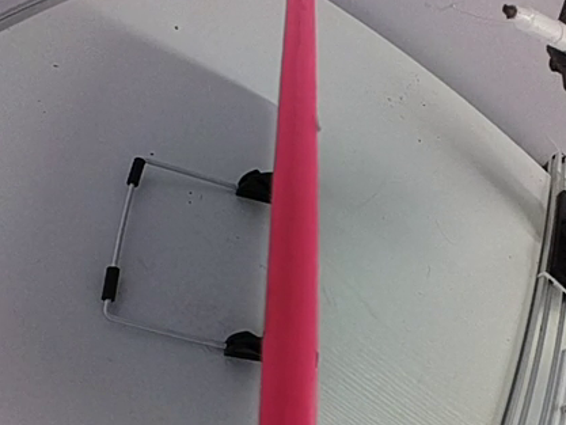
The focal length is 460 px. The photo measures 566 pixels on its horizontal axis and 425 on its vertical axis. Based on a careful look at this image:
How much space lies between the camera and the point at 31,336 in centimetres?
29.9

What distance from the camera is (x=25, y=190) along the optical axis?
35.9 cm

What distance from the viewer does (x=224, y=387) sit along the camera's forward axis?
331 mm

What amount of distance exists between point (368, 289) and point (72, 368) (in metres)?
0.272

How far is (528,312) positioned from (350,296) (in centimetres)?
25.3

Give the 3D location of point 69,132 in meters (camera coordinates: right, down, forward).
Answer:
(-0.204, -0.079, 0.409)

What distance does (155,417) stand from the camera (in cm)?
30.0

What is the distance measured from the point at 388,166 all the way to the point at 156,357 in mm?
349

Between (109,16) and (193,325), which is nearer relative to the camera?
(193,325)

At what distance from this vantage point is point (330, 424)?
34.3 centimetres

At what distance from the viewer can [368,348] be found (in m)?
0.394

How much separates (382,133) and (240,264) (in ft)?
0.912

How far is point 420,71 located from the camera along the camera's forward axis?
707 millimetres

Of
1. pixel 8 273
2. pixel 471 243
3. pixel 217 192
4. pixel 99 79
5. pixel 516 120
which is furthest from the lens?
pixel 516 120

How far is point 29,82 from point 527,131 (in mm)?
746

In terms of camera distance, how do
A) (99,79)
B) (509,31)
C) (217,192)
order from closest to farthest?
(217,192)
(99,79)
(509,31)

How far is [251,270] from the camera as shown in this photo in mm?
397

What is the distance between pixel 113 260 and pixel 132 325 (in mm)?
57

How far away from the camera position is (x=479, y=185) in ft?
1.947

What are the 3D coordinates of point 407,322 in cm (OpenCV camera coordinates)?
(12.0, 10.5, 42.4)

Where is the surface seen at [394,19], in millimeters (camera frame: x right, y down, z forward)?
(188, -332, 732)

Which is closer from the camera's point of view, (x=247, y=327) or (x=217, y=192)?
(x=247, y=327)

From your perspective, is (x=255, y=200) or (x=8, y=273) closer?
(x=8, y=273)
